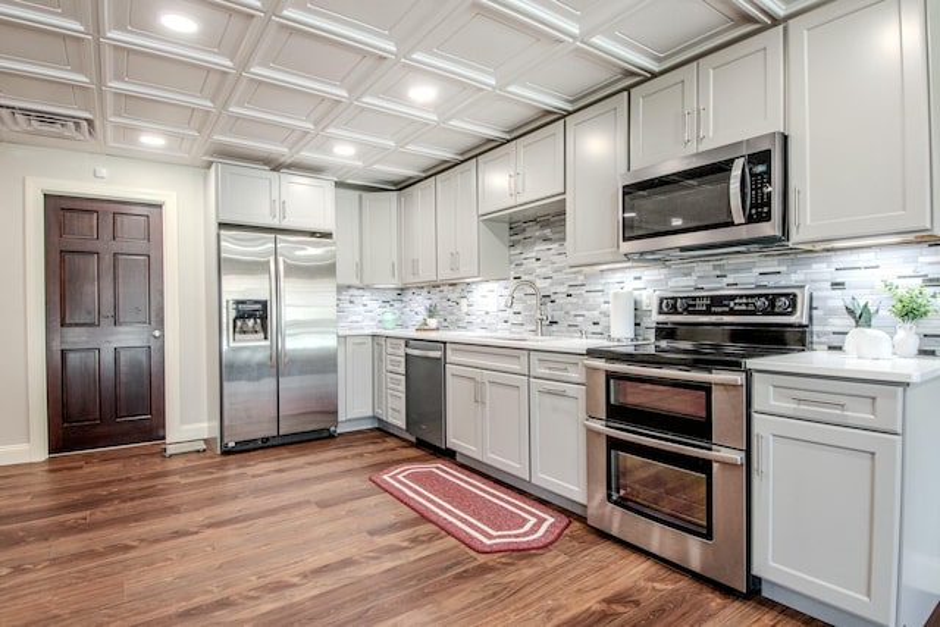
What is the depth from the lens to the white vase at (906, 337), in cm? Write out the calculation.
Edge pixels: (906, 322), (907, 357)
True size parallel to the image plane ~ 13.7 cm
Size in the image = sqrt((907 - 906)**2 + (357 - 322)**2) = 35 px
Focal length ~ 510 px
Depth = focal length * true size / size in the image = 510 * 13.7 / 35 = 199.6 cm
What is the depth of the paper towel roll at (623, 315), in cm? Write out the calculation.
Edge pixels: (622, 290), (622, 340)
True size parallel to the image plane ~ 30.3 cm
Size in the image = 340 - 290 = 50 px
Depth = focal length * true size / size in the image = 510 * 30.3 / 50 = 309.1 cm
